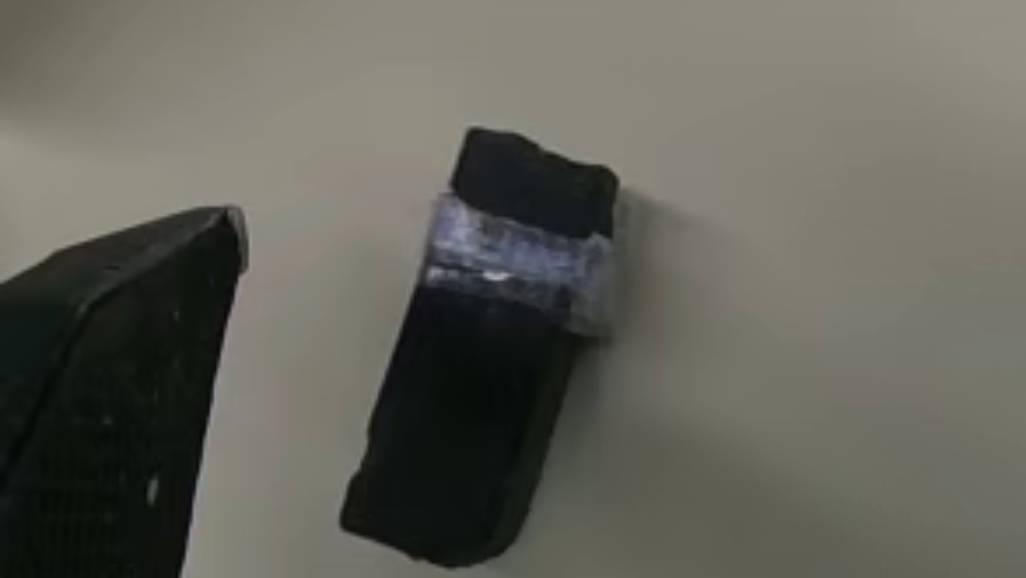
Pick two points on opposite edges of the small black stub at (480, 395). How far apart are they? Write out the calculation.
True size ~ 3.9 cm
Edges: (428, 563), (556, 155)
Size in pixels = sqrt((556 - 428)**2 + (563 - 155)**2) = 428 px
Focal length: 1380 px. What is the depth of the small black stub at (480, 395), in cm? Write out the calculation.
Depth = focal length * true size / size in pixels = 1380 * 3.9 / 428 = 12.6 cm
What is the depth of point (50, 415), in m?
0.069
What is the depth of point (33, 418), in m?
0.067
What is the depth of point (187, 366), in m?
0.092
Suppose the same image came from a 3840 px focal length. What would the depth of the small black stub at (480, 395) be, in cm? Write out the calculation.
Depth = focal length * true size / size in pixels = 3840 * 3.9 / 428 = 35.0 cm
